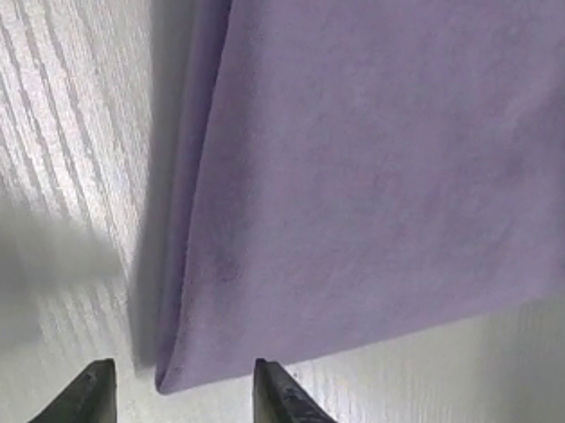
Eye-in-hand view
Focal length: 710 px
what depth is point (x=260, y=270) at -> 177 millimeters.
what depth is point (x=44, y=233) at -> 140 millimeters.
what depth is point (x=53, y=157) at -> 137 millimeters.
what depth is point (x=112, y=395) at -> 130 millimeters.
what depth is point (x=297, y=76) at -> 161 millimeters.
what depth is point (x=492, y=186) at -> 229 millimeters.
